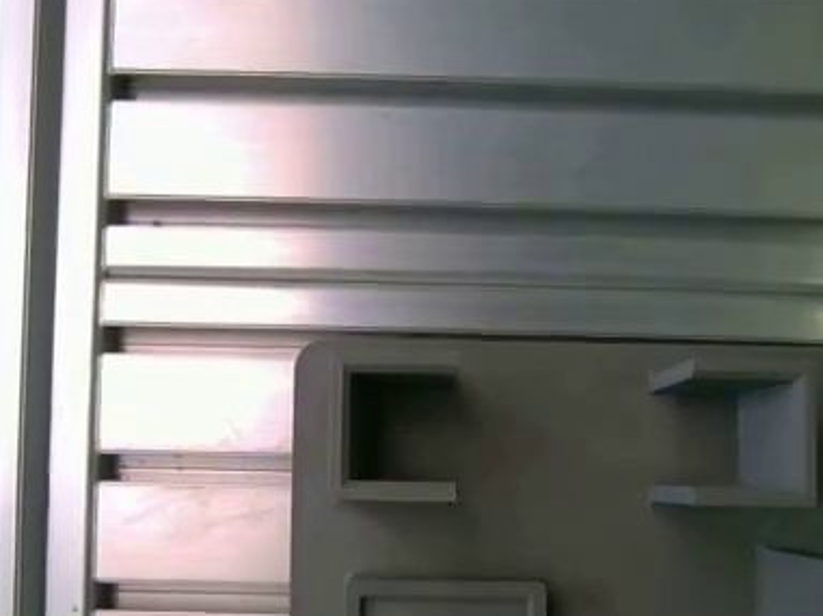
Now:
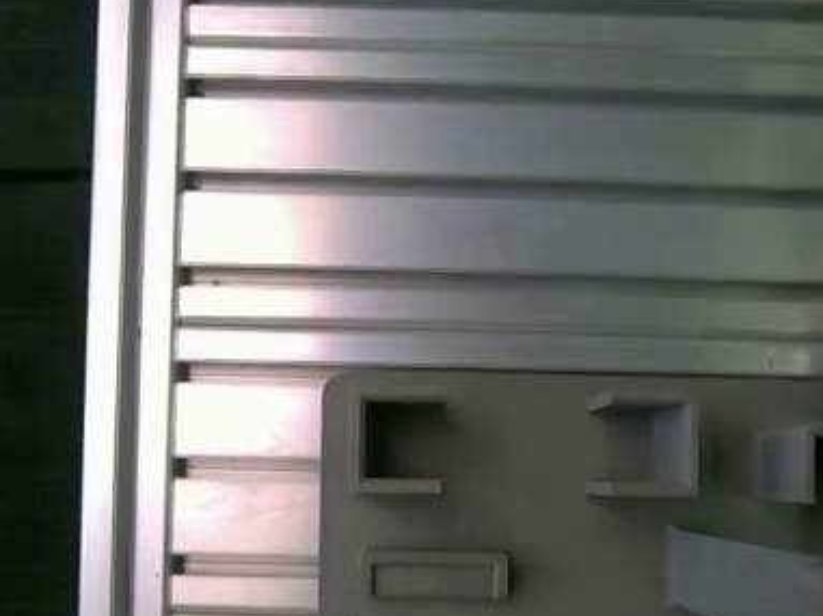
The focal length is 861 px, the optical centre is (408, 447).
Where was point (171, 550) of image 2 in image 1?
[95, 576]
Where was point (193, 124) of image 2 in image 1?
[124, 12]
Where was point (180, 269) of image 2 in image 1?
[108, 203]
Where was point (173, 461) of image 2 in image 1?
[99, 458]
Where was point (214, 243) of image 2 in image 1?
[153, 169]
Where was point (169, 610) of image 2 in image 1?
out of view
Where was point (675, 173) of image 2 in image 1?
[761, 78]
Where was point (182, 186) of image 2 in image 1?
[110, 95]
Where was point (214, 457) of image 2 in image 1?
[153, 452]
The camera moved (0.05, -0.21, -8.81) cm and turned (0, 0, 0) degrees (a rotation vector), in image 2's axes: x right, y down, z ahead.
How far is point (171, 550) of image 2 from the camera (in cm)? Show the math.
Same point in image 1: (95, 576)
Lens distortion: small
Without the rotation = (95, 576) rotated by (0, 0, 0) degrees = (95, 576)
Shift in x = 95 - 171 = -76 px
Pixels from centre = 95 - 408 = -313 px
Depth = (focal length · move right - pixels from centre · move ahead) / shift = (861 · 0.05 - (-313) · (-8.81)) / (-76) = (43.05 - 2757.53) / (-76) = -2714.48 / (-76) = 35.7 cm
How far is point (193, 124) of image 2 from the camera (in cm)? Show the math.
Same point in image 1: (124, 12)
Lens distortion: small
Without the rotation = (124, 12) rotated by (0, 0, 0) degrees = (124, 12)
Shift in y = 12 - 124 = -112 px
Pixels from centre = 12 - 447 = -435 px
Depth = (focal length · move down - pixels from centre · move ahead) / shift = (861 · (-0.21) - (-435) · (-8.81)) / (-112) = (-180.81 - 3832.35) / (-112) = -4013.16 / (-112) = 35.8 cm
